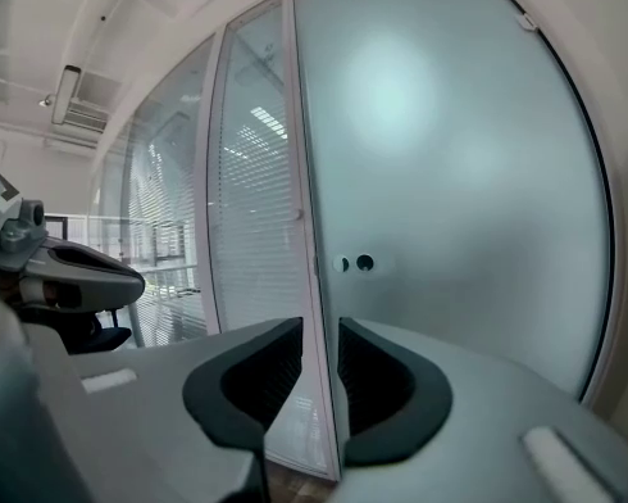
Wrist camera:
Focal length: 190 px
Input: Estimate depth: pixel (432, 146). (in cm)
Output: 35.9 cm
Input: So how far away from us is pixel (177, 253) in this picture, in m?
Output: 0.755 m
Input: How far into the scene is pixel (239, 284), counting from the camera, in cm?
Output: 61.6 cm
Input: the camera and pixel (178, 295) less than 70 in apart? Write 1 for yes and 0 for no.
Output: 1
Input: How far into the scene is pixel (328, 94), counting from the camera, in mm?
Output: 437 mm
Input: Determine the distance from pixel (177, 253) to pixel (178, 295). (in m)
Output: 0.195 m
